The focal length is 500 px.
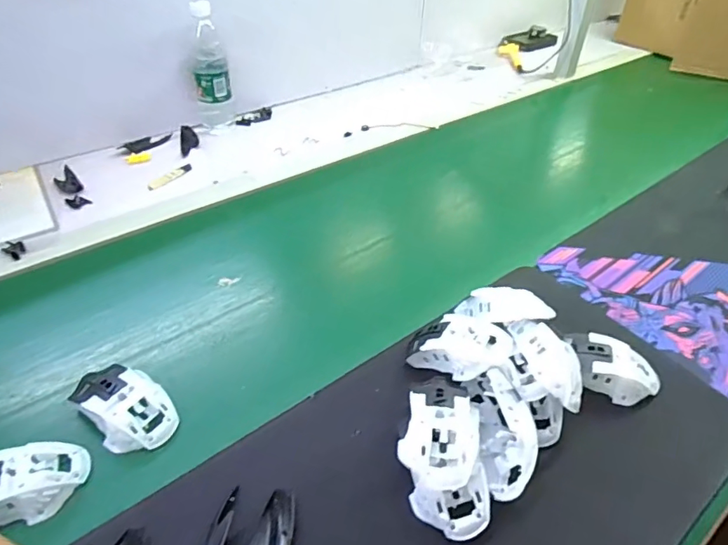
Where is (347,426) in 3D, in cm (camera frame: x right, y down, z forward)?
(-1.5, 14.8, 48.5)

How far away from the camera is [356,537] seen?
430 millimetres

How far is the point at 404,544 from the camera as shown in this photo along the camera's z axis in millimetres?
431

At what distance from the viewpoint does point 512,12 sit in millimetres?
1350

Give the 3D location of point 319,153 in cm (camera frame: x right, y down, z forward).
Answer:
(-8.2, -21.9, 91.1)

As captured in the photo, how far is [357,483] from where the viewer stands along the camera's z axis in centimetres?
45.6

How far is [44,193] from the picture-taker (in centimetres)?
77.1

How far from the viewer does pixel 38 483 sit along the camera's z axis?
0.422 meters

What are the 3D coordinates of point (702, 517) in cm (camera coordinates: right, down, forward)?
(29.5, 21.3, 43.6)

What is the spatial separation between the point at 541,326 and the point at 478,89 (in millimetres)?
840

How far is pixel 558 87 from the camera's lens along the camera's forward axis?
122.4 centimetres

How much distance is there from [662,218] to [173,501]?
2.512 ft

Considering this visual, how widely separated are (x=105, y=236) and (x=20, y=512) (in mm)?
393

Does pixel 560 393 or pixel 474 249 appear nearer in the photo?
pixel 560 393

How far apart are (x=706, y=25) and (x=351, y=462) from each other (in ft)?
4.619

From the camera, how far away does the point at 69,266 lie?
66.1 cm

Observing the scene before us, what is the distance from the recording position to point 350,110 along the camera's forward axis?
1.073 m

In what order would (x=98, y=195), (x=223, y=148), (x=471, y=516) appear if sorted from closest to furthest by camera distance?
(x=471, y=516) < (x=98, y=195) < (x=223, y=148)

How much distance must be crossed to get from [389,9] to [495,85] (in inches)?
12.47

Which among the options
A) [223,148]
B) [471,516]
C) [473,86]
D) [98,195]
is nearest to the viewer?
[471,516]

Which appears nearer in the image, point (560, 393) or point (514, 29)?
point (560, 393)

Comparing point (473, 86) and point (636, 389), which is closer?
point (636, 389)

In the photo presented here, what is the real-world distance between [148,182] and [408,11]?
780 mm
